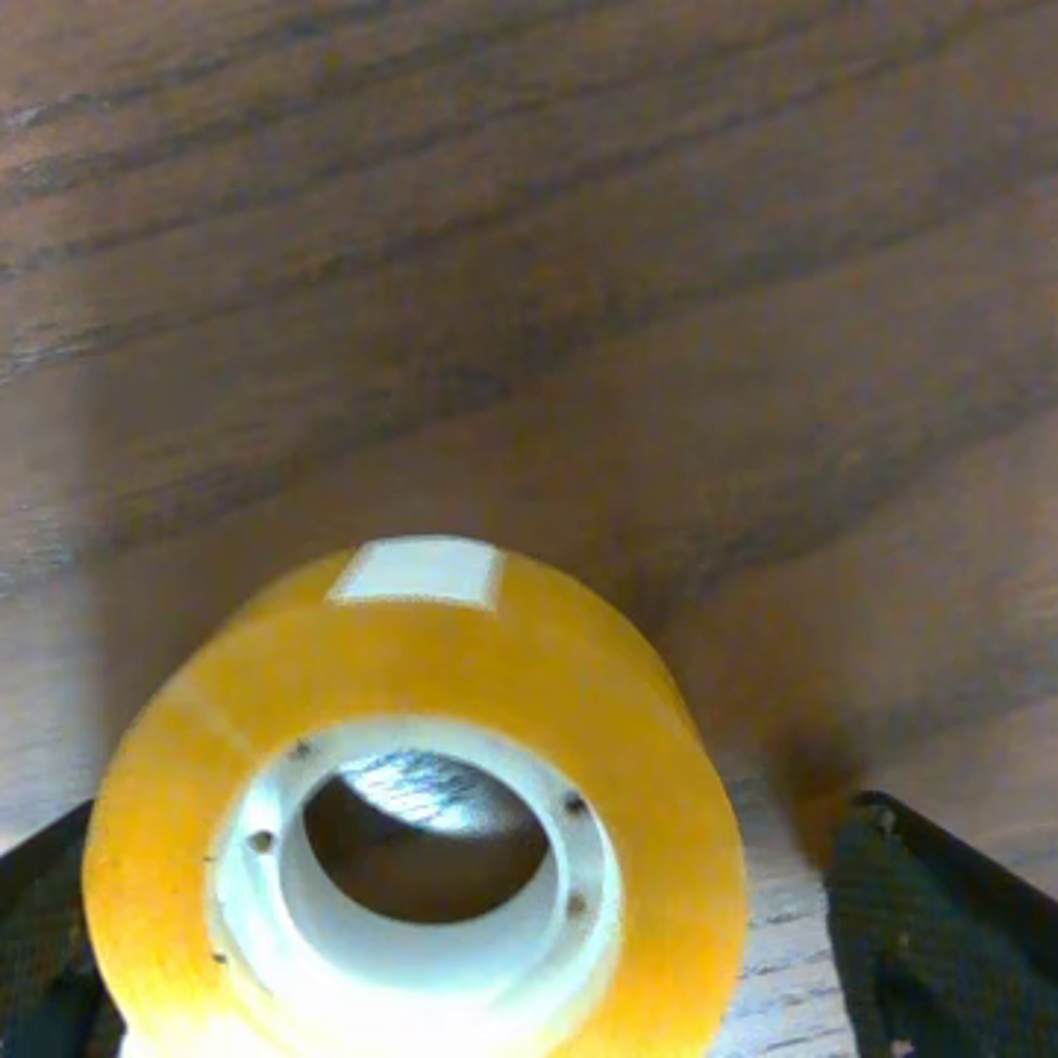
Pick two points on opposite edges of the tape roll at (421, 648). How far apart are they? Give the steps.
Real size ≈ 4.9 cm
Edge pixels: (101, 796), (724, 796)
Apparent size = 724 - 101 = 623 px
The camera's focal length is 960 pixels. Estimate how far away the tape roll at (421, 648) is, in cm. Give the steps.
Distance from the camera = focal length × real size / apparent size = 960 × 4.9 / 623 = 7.6 cm
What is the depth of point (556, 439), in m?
0.09
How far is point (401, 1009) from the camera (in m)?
0.08
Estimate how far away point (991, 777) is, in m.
0.09
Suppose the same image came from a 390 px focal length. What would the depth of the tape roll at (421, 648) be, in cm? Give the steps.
Distance from the camera = focal length × real size / apparent size = 390 × 4.9 / 623 = 3.1 cm
